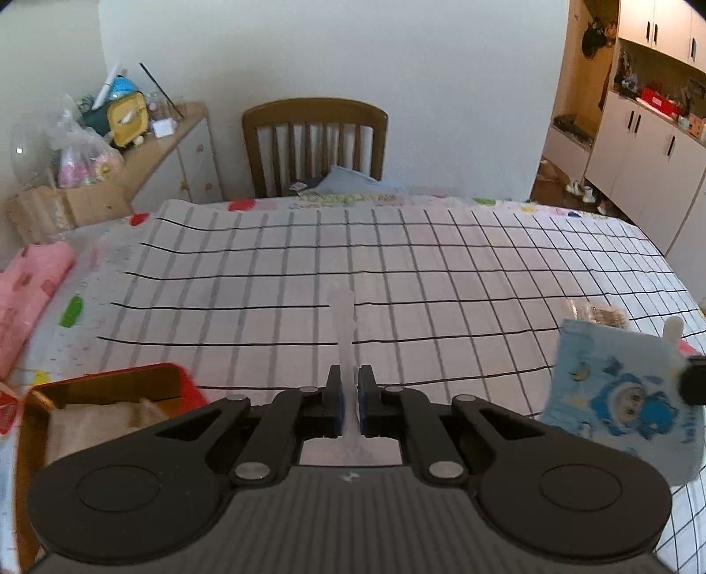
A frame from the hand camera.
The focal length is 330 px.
Question: How far into the scene is the grid-patterned counter seen at column 397, row 261, counting from the camera in inches? Just the number.
Answer: 15.4

Question: What is the distance between the camera and the red box seen at column 106, row 397 in inches? Just the number.
Answer: 8.6

Question: Depth reading at the wooden chair seen at column 314, row 145 in inches? Just the number.
Answer: 39.6

Question: Could you estimate how far the point at column 206, row 121 is from the camera in inches? Just the number.
Answer: 35.1

Question: distance from camera to the point at column 553, row 165 in inches? Just the number.
Answer: 95.0

